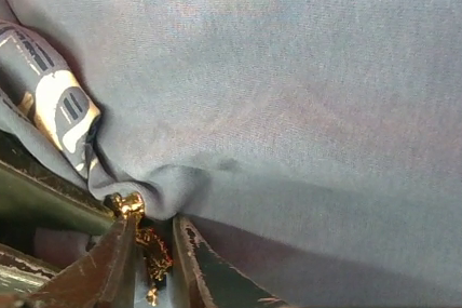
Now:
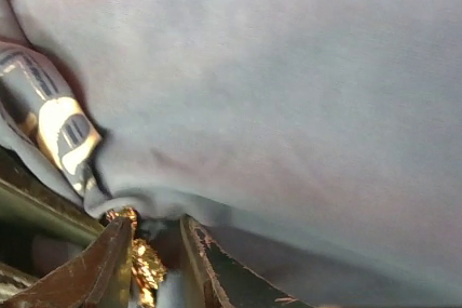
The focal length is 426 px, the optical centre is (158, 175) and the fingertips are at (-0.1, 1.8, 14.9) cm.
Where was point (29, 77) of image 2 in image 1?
[23, 50]
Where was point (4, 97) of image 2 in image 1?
out of view
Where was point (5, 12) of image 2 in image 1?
out of view
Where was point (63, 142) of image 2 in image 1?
[61, 118]
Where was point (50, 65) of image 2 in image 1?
[43, 40]
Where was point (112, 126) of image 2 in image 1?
[111, 100]
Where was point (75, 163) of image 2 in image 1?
[75, 140]
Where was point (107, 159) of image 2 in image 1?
[108, 136]
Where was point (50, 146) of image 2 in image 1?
[48, 125]
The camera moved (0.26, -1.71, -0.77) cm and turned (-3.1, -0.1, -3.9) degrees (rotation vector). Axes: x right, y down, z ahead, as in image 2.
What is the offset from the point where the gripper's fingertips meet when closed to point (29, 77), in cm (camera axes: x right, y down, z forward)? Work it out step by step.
Same point in image 1: (23, 50)
Lens distortion: small
With the camera's turn undone = (23, 50) rotated by (3.1, 0.1, 3.9) degrees = (31, 16)
Parallax in y = 16 − 77 = -61 px
Pixels from centre = 16 − 175 = -159 px
Depth = (focal length × move down − pixels from centre × move ahead) ÷ parallax = (426 × (-1.71) − (-159) × (-0.77)) ÷ (-61) = (-728.46 − 122.43) ÷ (-61) = -850.89 ÷ (-61) = 13.9 cm
Right of the camera = (x − centre x) × depth ÷ focal length = (29 − 158) × 13.9 ÷ 426 = -4.2 cm
Down from the camera = (y − centre y) × depth ÷ focal length = (77 − 175) × 13.9 ÷ 426 = -3.2 cm
Offset = (right, down, depth) − fingertips = (-4.2, -3.2, 13.9) − (-0.1, 1.8, 14.9) = (-4.1, -5.0, -1.0) cm
If I closed now, would that point be between the fingertips? no
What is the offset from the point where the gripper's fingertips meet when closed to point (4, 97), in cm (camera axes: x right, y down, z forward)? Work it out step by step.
Same point in image 1: out of view, so can't triangulate
Depth ≈ 14.2 cm
Right of the camera = (x − centre x) × depth ÷ focal length = (4 − 158) × 14.2 ÷ 426 = -5.1 cm
Down from the camera = (y − centre y) × depth ÷ focal length = (97 − 175) × 14.2 ÷ 426 = -2.6 cm
Offset = (right, down, depth) − fingertips = (-5.1, -2.6, 14.2) − (-0.1, 1.8, 14.9) = (-5.0, -4.4, -0.7) cm
If I closed now, would that point be between the fingertips? no
